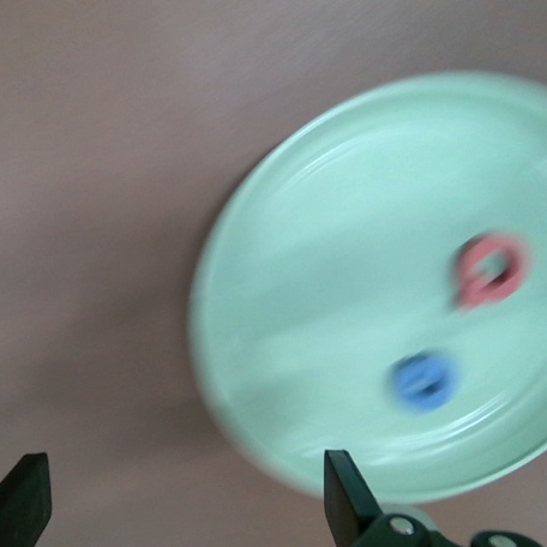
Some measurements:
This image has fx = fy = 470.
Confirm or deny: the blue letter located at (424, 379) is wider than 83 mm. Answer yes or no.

No.

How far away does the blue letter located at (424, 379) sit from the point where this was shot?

About 233 mm.

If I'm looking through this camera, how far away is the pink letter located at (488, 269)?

The pink letter located at (488, 269) sits about 219 mm away.

